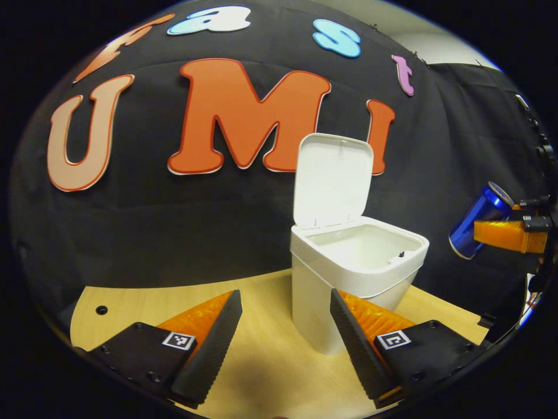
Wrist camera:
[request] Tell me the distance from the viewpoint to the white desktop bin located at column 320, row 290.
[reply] 0.234 m
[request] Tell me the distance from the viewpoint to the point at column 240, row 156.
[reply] 0.364 m
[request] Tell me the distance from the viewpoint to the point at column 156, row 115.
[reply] 0.258 m
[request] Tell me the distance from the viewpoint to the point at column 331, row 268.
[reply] 0.204 m
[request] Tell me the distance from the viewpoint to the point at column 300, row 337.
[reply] 0.329 m
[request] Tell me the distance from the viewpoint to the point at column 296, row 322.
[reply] 0.359 m
